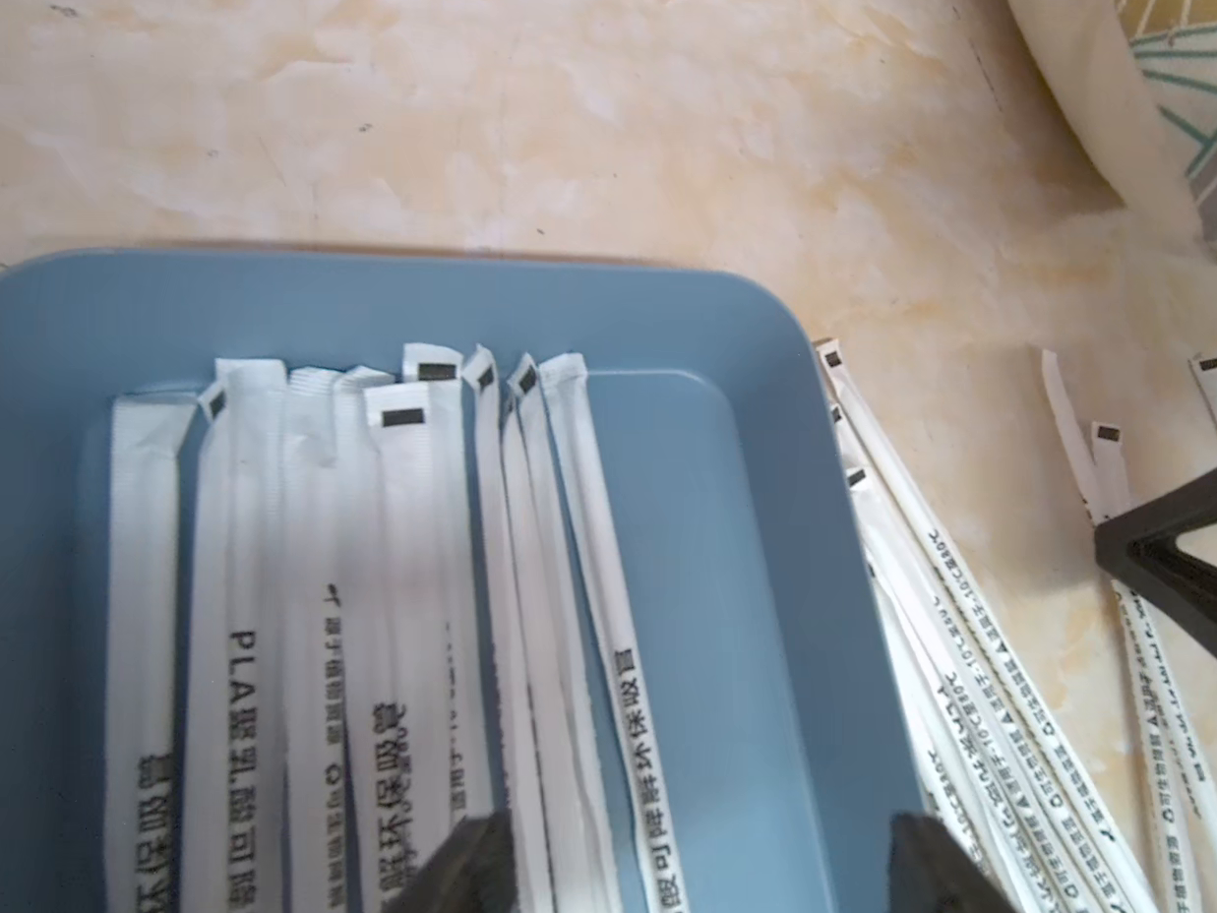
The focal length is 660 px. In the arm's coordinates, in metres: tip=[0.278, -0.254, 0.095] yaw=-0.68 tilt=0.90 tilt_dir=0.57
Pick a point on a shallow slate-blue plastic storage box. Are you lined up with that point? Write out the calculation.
Shallow slate-blue plastic storage box: pixel (760, 635)
Spot straight below the gripper: (582, 812)
Offset right in the picture ≈ 0.052 m
Offset up in the picture ≈ 0.042 m
Picture right, in the arm's axes = (cos(yaw), sin(yaw)) = (cos(-0.68), sin(-0.68)) = (0.778, -0.629)
Picture up, in the arm's axes = (-sin(yaw), cos(yaw)) = (0.629, 0.778)
Move = offset right × picture right + offset up × picture up = 0.052 × (0.778, -0.629) + 0.042 × (0.629, 0.778) = (0.067, 0.000) m
New position = tip + move = (0.278, -0.254) + (0.067, 0.000) = (0.345, -0.254) m
Length of the move = √(0.067² + 0.000²) = 0.067 m
Lined up (within 0.02 m)? 0.067 ≥ 0.02, so no
